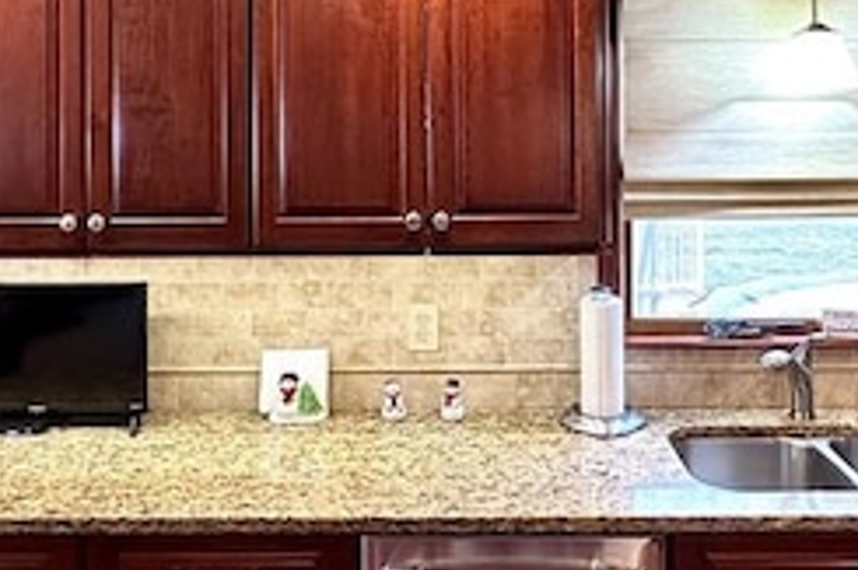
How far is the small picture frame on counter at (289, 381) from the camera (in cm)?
300.0
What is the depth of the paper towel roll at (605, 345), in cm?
288.9
